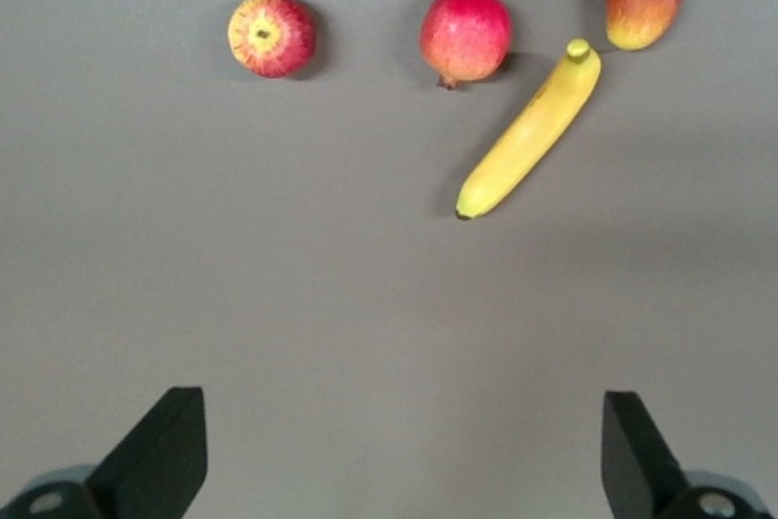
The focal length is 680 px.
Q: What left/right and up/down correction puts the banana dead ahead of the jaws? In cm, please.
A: 10.8 to the right; 9.0 up
